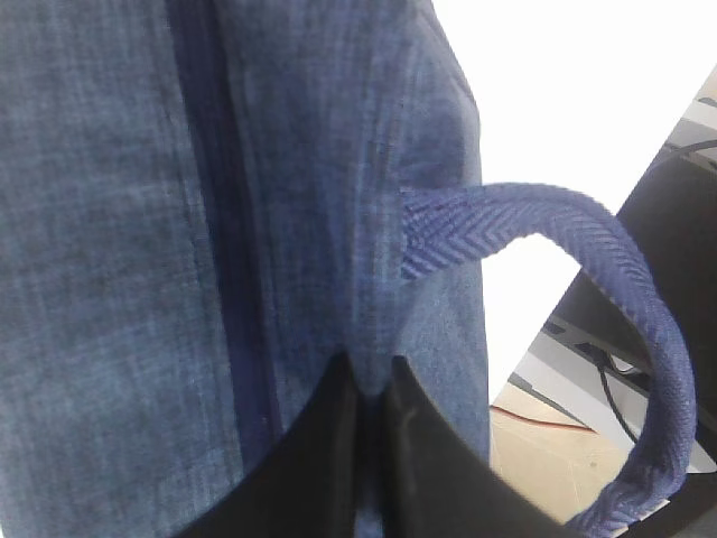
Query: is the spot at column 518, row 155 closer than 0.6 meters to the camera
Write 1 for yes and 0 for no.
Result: 1
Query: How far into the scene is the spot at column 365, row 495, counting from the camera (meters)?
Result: It's about 0.110 meters away.
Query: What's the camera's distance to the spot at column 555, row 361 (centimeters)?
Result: Around 74.2 centimeters.
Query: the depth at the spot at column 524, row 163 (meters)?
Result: 0.299 meters.
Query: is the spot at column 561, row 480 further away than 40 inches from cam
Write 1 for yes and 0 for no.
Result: 1
